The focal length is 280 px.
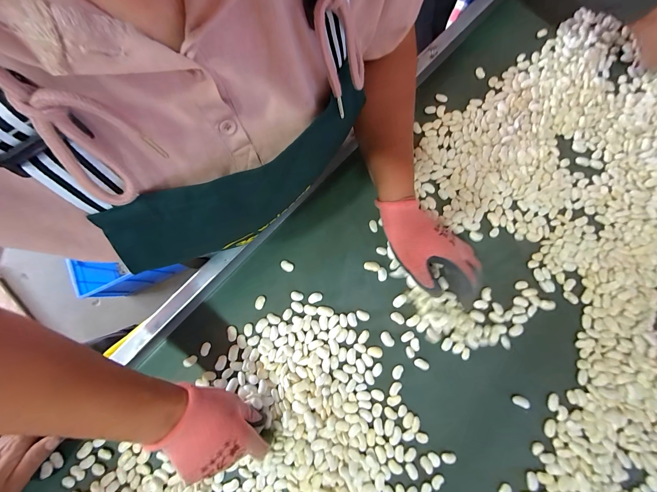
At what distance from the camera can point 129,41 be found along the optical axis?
13.1 cm

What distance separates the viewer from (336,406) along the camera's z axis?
15.62 inches

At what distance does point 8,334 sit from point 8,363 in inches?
1.08

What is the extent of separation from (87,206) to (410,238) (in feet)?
0.987

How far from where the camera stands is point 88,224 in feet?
0.598

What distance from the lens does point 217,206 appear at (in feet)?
0.698

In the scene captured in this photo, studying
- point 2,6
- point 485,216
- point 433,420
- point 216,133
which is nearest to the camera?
point 2,6

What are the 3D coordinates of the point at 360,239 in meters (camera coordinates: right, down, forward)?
(0.052, -0.010, 0.449)

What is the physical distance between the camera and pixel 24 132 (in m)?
0.134

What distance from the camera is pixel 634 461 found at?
0.388 m

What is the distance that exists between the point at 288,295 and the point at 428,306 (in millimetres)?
212

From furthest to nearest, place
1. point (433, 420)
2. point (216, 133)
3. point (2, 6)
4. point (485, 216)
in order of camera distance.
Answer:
point (485, 216), point (433, 420), point (216, 133), point (2, 6)

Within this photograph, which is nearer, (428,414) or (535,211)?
(428,414)

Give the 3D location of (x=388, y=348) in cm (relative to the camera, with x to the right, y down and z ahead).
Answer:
(8.9, 15.2, 41.6)

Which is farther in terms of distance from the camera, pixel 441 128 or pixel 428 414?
pixel 441 128

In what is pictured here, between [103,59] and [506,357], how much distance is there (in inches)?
20.72

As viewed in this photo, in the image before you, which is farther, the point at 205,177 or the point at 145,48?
the point at 205,177

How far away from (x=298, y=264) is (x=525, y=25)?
1.972 feet

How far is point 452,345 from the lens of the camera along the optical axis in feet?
1.360

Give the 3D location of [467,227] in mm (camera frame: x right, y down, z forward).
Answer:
(221, -30, 447)

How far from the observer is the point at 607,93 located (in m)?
0.483

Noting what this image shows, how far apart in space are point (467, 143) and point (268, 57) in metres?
0.398

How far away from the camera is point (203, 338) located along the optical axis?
16.61 inches
